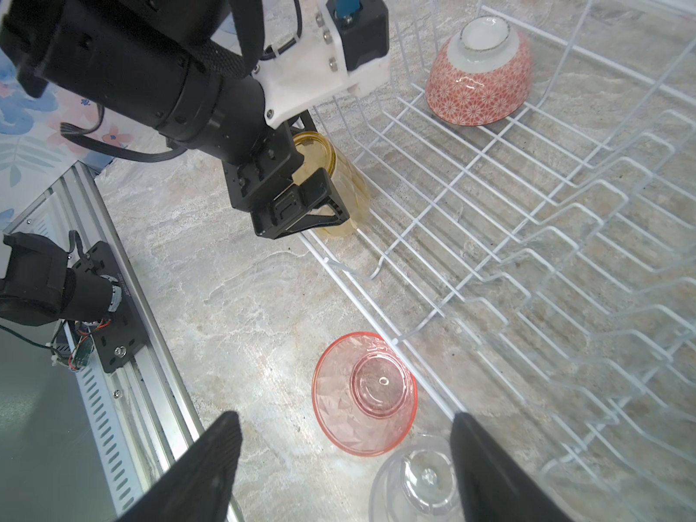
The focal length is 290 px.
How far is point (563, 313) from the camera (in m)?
0.279
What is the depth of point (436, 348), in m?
0.303
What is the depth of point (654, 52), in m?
0.329
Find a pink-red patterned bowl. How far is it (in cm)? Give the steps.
Pixel: (478, 80)
Edge pixels: (444, 45), (519, 107)
Span in the image = sqrt((519 - 444)^2 + (107 - 45)^2) = 97 px
Actual span: about 10.3 cm
Distance from the camera = focal length * actual span / span in the image = 290 * 10.3 / 97 = 30.8 cm
